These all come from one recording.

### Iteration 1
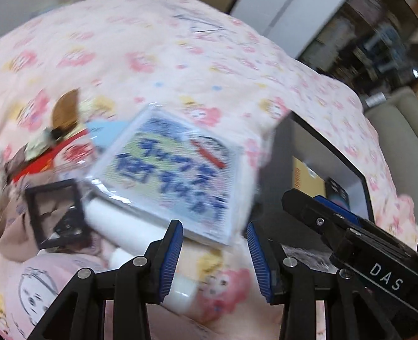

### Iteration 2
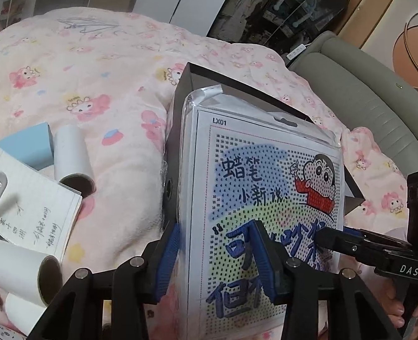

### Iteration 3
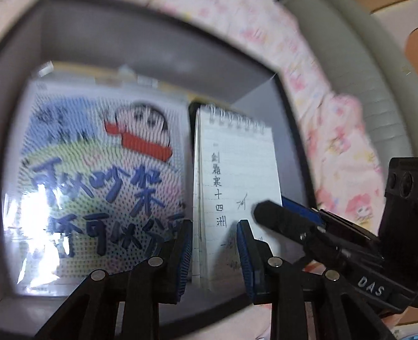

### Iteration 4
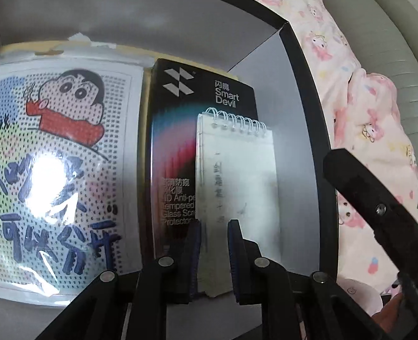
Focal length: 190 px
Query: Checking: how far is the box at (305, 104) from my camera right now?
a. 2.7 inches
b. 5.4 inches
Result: b
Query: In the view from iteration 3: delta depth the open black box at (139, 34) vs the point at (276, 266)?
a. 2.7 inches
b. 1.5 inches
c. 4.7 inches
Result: a
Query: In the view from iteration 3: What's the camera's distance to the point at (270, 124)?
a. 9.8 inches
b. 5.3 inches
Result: a
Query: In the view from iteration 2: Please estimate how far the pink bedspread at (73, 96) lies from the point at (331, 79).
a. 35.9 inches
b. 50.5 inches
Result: b
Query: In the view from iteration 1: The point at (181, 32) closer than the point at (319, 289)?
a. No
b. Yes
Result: a
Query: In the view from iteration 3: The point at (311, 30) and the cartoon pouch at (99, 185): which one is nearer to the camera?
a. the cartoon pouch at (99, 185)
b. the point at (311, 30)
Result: a
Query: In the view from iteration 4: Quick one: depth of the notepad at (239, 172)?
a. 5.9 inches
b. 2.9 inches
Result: a
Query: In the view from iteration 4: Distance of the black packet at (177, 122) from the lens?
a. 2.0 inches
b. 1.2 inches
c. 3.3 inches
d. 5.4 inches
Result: d
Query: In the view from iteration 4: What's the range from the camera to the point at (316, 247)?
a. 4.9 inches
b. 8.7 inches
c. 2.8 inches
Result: a
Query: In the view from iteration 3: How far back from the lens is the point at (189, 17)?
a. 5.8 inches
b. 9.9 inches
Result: b
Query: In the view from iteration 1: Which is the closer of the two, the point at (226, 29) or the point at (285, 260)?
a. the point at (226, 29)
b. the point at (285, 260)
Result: b
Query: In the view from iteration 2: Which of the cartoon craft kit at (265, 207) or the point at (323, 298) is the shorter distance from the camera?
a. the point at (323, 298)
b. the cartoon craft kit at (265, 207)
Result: a
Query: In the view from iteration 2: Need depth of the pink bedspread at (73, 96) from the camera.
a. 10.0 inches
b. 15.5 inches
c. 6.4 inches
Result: a
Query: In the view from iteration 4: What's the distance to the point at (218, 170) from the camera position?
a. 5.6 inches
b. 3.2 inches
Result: a
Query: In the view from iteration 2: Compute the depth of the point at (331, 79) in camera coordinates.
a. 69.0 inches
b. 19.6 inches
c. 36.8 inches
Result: c
